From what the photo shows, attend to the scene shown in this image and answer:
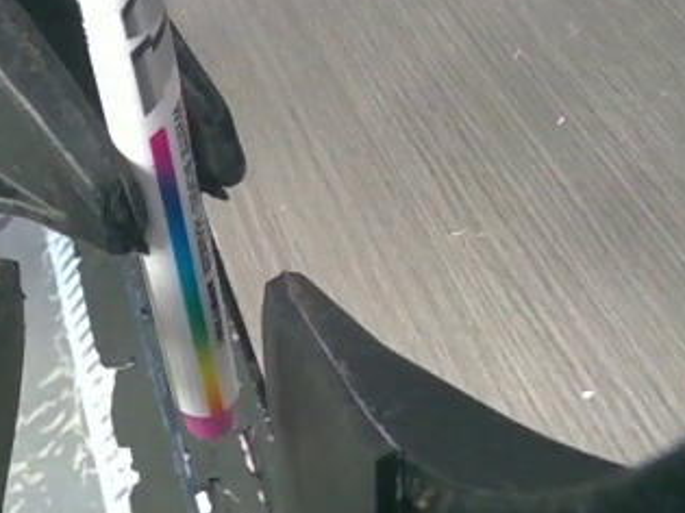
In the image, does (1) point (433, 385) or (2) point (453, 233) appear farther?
(2) point (453, 233)

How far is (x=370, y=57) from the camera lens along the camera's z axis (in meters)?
0.42

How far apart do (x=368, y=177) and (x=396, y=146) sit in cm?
1.8

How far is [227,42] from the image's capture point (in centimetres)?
49.7

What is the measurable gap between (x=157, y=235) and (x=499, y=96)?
266mm

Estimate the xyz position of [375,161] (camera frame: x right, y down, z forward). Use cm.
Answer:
(1.3, -4.1, 40.7)

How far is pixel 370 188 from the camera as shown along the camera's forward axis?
0.41m

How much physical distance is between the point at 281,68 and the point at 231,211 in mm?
75

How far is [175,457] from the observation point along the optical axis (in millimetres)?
459

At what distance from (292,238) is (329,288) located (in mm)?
35

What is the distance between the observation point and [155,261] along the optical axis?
0.412 ft

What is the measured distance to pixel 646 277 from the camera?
1.042 ft

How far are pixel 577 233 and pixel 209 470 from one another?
20.5 centimetres

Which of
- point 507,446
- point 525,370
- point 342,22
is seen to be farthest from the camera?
point 342,22

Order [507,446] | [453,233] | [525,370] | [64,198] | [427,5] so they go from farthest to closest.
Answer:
[427,5]
[453,233]
[525,370]
[64,198]
[507,446]

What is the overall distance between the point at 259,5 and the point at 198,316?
14.78 inches

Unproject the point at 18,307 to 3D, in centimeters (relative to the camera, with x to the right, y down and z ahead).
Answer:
(-5.1, 0.8, 14.4)

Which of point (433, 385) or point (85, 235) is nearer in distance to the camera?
point (433, 385)

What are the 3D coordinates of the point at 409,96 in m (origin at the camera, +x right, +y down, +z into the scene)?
(0.027, -0.067, 0.400)

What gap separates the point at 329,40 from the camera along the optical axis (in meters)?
0.44

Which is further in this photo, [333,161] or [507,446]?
[333,161]

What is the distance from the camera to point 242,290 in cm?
45.3

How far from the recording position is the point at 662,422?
0.31 m
